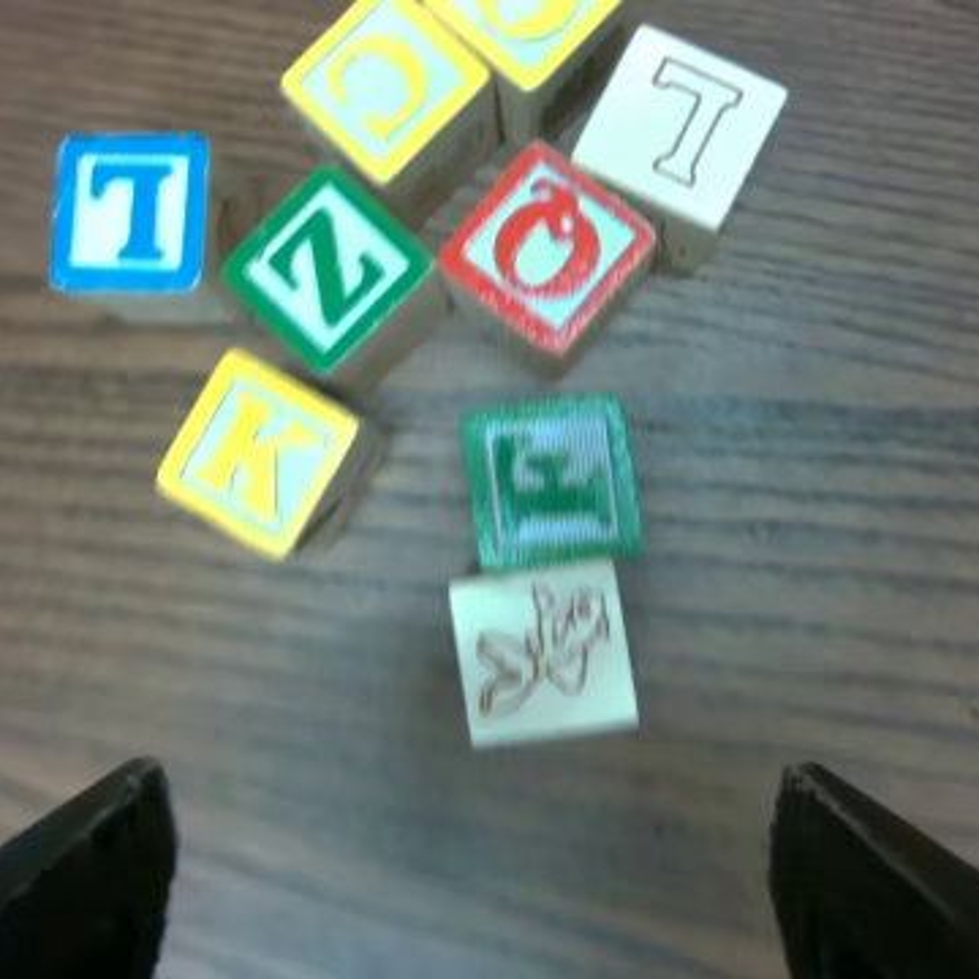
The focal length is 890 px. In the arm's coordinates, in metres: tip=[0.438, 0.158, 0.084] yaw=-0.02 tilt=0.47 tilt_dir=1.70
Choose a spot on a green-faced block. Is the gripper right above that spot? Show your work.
Green-faced block: pixel (545, 447)
Going straight down, the gripper lands at: (494, 695)
Error right in the image ≈ 0.009 m
Error up in the image ≈ 0.044 m
Image right, in the arm's axes = (cos(yaw), sin(yaw)) = (cos(-0.02), sin(-0.02)) = (1.000, -0.020)
Image up, in the arm's axes = (-sin(yaw), cos(yaw)) = (0.020, 1.000)
Move = error right × image right + error up × image up = 0.009 × (1.000, -0.020) + 0.044 × (0.020, 1.000) = (0.010, 0.044) m
Goal = tip + move = (0.438, 0.158) + (0.010, 0.044) = (0.448, 0.202) m
Length of the move = √(0.010² + 0.044²) = 0.045 m
Lined up (within 0.02 m)? 0.045 ≥ 0.02, so no
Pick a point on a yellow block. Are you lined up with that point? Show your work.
Yellow block: pixel (267, 433)
Going straight down, the gripper lands at: (494, 695)
Error right in the image ≈ -0.042 m
Error up in the image ≈ 0.047 m
Image right, in the arm's axes = (cos(yaw), sin(yaw)) = (cos(-0.02), sin(-0.02)) = (1.000, -0.020)
Image up, in the arm's axes = (-sin(yaw), cos(yaw)) = (0.020, 1.000)
Move = error right × image right + error up × image up = -0.042 × (1.000, -0.020) + 0.047 × (0.020, 1.000) = (-0.041, 0.048) m
Goal = tip + move = (0.438, 0.158) + (-0.041, 0.048) = (0.397, 0.206) m
Length of the move = √((-0.041)² + 0.048²) = 0.063 m
Lined up (within 0.02 m)? 0.063 ≥ 0.02, so no
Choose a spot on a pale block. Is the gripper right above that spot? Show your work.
Pale block: pixel (539, 629)
Going straight down, the gripper lands at: (494, 695)
Error right in the image ≈ 0.008 m
Error up in the image ≈ 0.012 m
Image right, in the arm's axes = (cos(yaw), sin(yaw)) = (cos(-0.02), sin(-0.02)) = (1.000, -0.020)
Image up, in the arm's axes = (-sin(yaw), cos(yaw)) = (0.020, 1.000)
Move = error right × image right + error up × image up = 0.008 × (1.000, -0.020) + 0.012 × (0.020, 1.000) = (0.008, 0.012) m
Goal = tip + move = (0.438, 0.158) + (0.008, 0.012) = (0.446, 0.170) m
Length of the move = √(0.008² + 0.012²) = 0.014 m
Lined up (within 0.02 m)? 0.014 < 0.02, so yes
